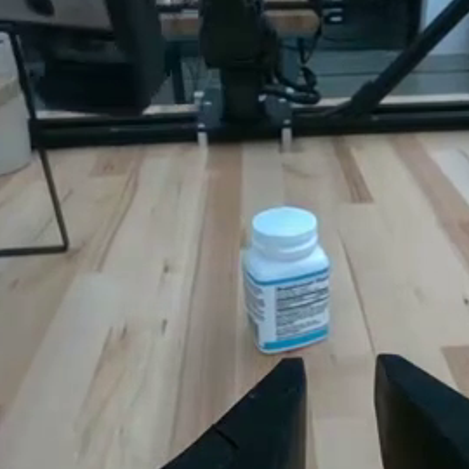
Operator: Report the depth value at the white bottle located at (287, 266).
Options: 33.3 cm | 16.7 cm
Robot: 33.3 cm
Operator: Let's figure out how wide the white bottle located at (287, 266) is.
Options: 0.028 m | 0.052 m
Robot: 0.052 m
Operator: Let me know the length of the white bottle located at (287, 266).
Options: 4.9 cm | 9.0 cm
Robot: 9.0 cm
